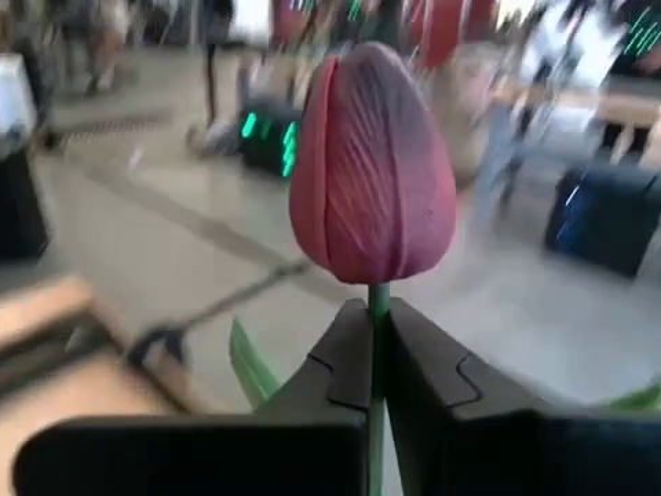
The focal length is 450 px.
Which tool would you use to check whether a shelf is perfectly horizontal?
A spirit level
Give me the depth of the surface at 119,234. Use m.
Approx. 2.60 meters
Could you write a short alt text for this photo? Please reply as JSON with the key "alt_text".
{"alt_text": "A dark pinkish-red tulip on a green stem at a black gripper, with a blurry indoor workspace behind it."}
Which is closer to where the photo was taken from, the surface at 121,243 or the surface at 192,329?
The surface at 192,329
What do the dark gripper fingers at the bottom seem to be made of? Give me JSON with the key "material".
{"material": "plastic or rubber"}
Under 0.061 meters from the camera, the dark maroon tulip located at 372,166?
No
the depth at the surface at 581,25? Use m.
Approx. 2.44 meters
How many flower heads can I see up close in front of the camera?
There is one flower head up close.
